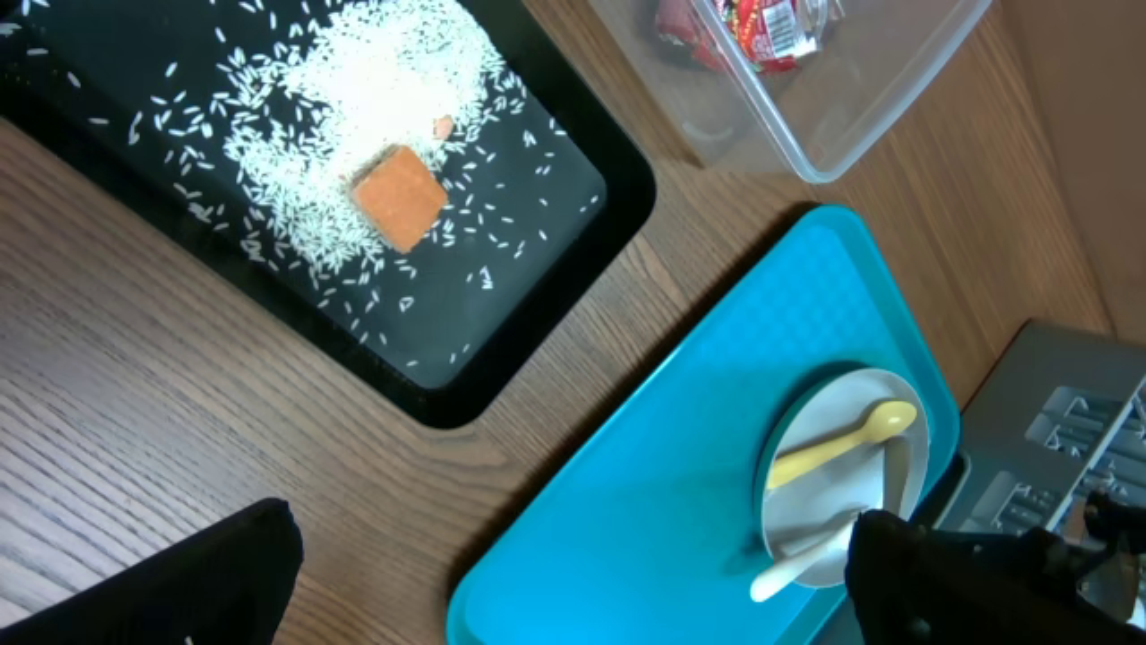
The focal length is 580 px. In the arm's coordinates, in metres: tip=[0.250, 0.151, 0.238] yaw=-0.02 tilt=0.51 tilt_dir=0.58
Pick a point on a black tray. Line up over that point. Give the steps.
Black tray: pixel (443, 387)
Going straight down, the gripper lands at: (384, 311)
Offset right in the image ≈ 0.030 m
Offset up in the image ≈ -0.046 m
Image right, in the arm's axes = (cos(yaw), sin(yaw)) = (cos(-0.02), sin(-0.02)) = (1.000, -0.020)
Image up, in the arm's axes = (-sin(yaw), cos(yaw)) = (0.020, 1.000)
Move = offset right × image right + offset up × image up = 0.030 × (1.000, -0.020) + (-0.046) × (0.020, 1.000) = (0.029, -0.047) m
New position = tip + move = (0.250, 0.151) + (0.029, -0.047) = (0.279, 0.104) m
Length of the move = √(0.029² + (-0.047)²) = 0.055 m
Lined up before moving (within 0.02 m)? 0.055 ≥ 0.02, so no
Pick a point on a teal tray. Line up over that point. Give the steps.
Teal tray: pixel (627, 561)
Going straight down, the gripper lands at: (384, 311)
Offset right in the image ≈ 0.157 m
Offset up in the image ≈ -0.190 m
Image right, in the arm's axes = (cos(yaw), sin(yaw)) = (cos(-0.02), sin(-0.02)) = (1.000, -0.020)
Image up, in the arm's axes = (-sin(yaw), cos(yaw)) = (0.020, 1.000)
Move = offset right × image right + offset up × image up = 0.157 × (1.000, -0.020) + (-0.190) × (0.020, 1.000) = (0.153, -0.193) m
New position = tip + move = (0.250, 0.151) + (0.153, -0.193) = (0.403, -0.042) m
Length of the move = √(0.153² + (-0.193)²) = 0.246 m
Lined up before moving (within 0.02 m)? 0.246 ≥ 0.02, so no
